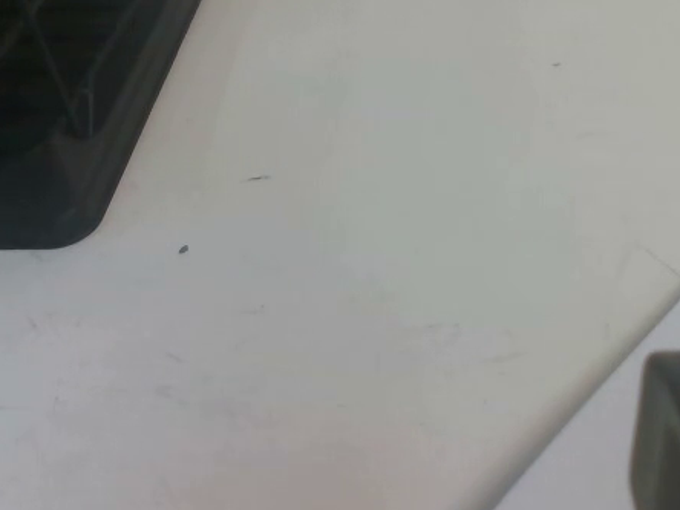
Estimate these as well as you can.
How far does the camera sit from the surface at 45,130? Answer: 332 mm
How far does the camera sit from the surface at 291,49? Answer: 445 mm
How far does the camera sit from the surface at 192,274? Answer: 333 mm
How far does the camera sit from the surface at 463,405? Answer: 276 mm
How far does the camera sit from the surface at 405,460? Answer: 263 mm
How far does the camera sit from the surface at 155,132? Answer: 404 mm
